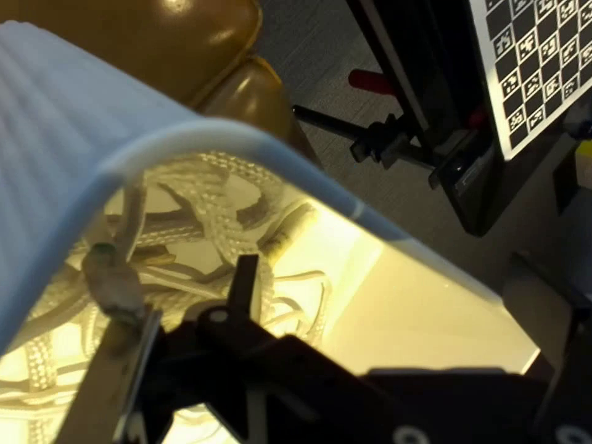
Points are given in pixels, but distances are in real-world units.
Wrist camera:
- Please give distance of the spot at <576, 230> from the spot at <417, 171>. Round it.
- Approximately 6 ft.
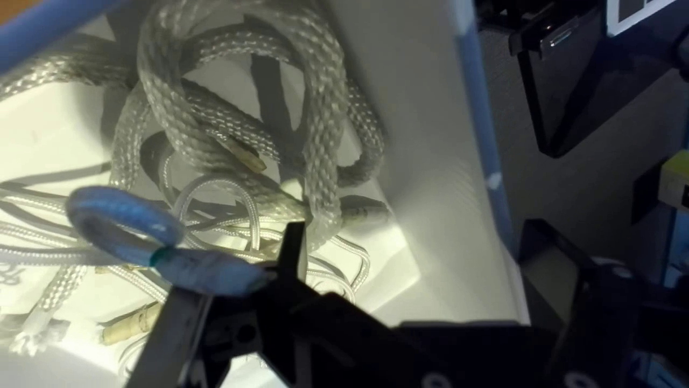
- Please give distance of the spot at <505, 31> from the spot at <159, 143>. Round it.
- Approximately 1 ft.
